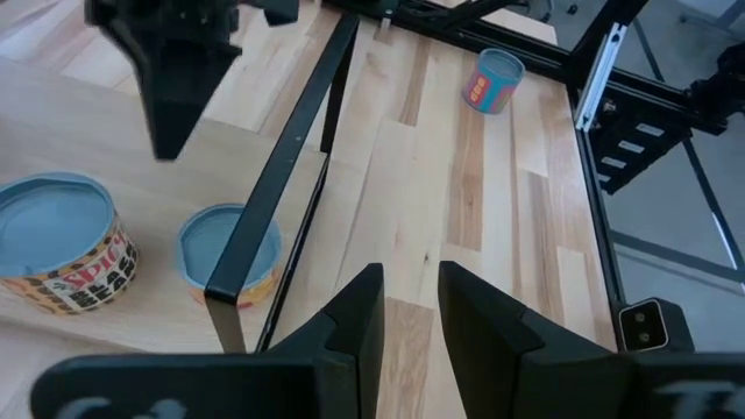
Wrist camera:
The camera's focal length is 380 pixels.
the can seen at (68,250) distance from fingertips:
194 millimetres
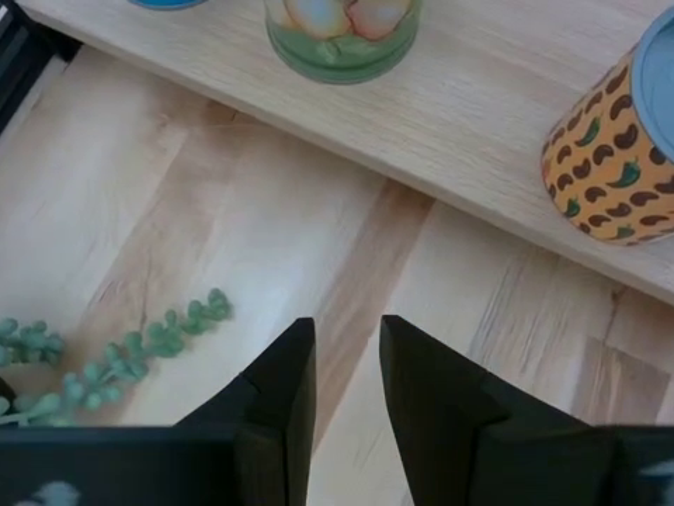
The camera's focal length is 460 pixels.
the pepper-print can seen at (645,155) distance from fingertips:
102 millimetres
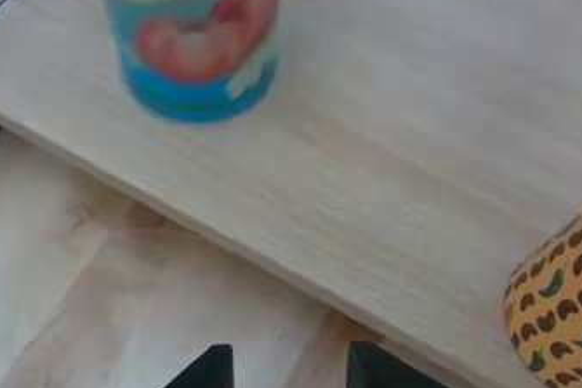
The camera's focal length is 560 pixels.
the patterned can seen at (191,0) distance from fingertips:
130 millimetres
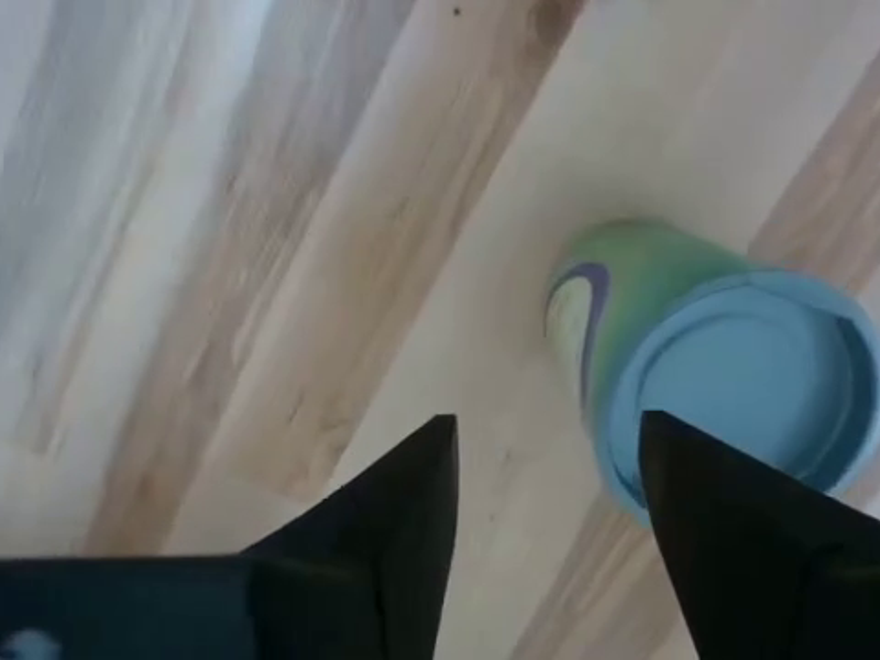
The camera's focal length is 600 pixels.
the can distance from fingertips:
43 millimetres
